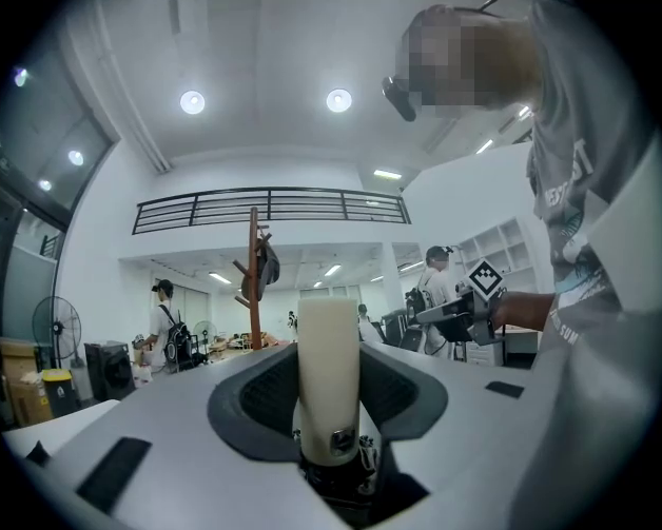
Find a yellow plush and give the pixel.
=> I don't see a yellow plush.
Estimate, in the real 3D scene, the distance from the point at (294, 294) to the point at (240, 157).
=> 607 centimetres or so.
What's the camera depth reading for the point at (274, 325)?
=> The camera is 699 centimetres from the point at (274, 325).
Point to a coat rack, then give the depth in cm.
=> (252, 279), 54 centimetres
